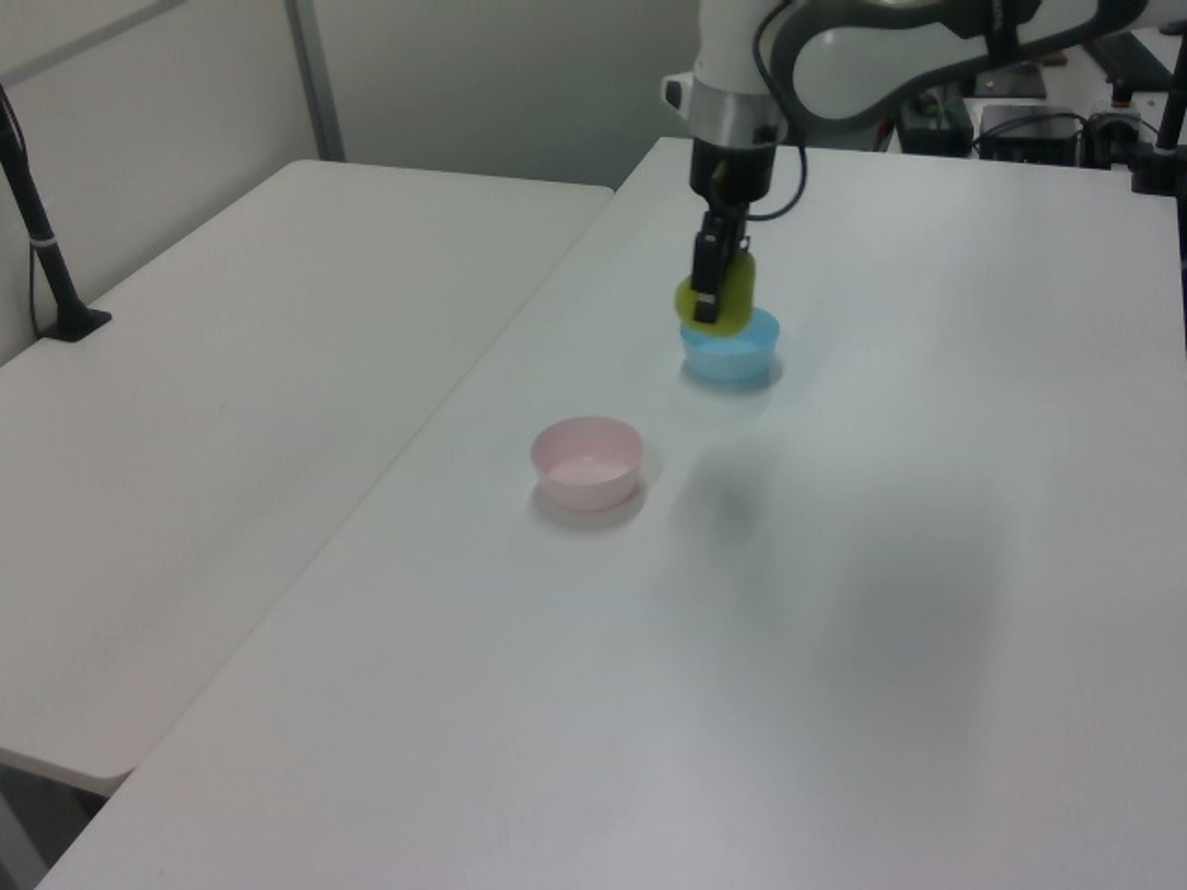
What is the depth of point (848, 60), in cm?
81.1
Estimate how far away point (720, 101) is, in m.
0.945
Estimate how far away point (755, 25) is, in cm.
90.1
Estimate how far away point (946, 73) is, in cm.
81.2
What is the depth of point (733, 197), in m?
0.998
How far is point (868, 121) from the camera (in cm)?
84.6
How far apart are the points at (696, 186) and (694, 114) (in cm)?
6.6
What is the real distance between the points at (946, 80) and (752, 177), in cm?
21.1
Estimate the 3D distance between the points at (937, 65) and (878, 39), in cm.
4.7
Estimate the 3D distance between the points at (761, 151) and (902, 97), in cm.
18.3
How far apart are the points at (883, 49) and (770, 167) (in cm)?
20.5
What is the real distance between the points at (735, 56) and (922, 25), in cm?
17.2
